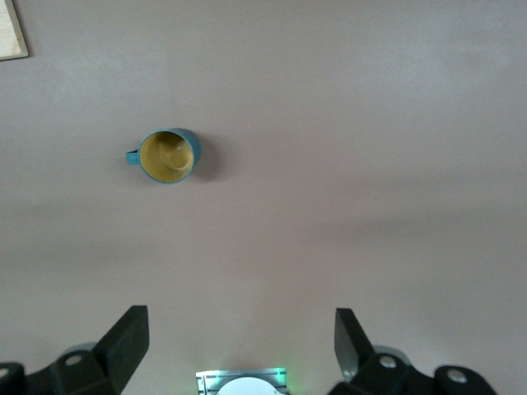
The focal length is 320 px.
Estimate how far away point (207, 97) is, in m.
0.54
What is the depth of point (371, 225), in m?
0.61
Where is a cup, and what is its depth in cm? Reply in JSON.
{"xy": [167, 154], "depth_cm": 56.1}
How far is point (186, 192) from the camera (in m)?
0.58
